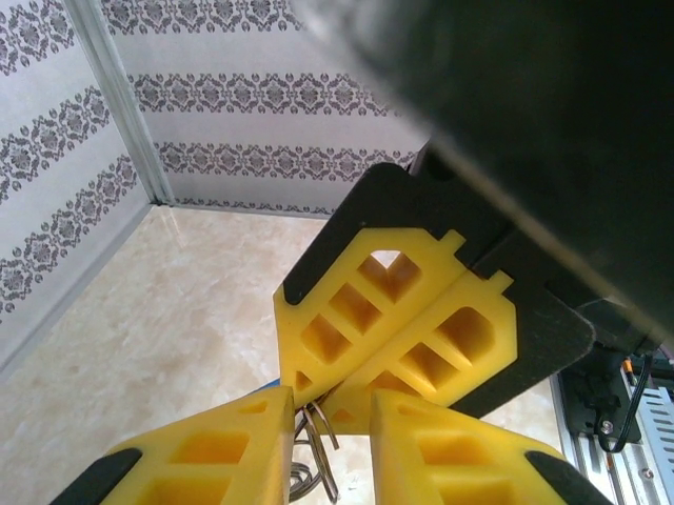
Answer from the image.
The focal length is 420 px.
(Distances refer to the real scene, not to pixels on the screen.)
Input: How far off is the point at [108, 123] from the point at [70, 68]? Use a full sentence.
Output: From the point at [70, 68] to the point at [108, 123] it is 4.4 inches.
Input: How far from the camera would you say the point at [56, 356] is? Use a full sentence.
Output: From the viewpoint of this photo, the point at [56, 356] is 23.0 inches away.
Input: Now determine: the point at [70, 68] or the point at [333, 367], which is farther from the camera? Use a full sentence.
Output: Of the two, the point at [70, 68] and the point at [333, 367], the farther is the point at [70, 68].
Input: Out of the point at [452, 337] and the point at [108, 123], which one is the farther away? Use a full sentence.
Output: For the point at [452, 337] versus the point at [108, 123], the deeper object is the point at [108, 123].
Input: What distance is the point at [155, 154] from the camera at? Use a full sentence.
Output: In camera coordinates, the point at [155, 154] has a depth of 33.1 inches.
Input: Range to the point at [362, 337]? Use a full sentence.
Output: The photo places the point at [362, 337] at a depth of 3.6 inches.
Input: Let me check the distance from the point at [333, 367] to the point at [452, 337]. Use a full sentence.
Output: As the crow flies, the point at [333, 367] to the point at [452, 337] is 1.1 inches.
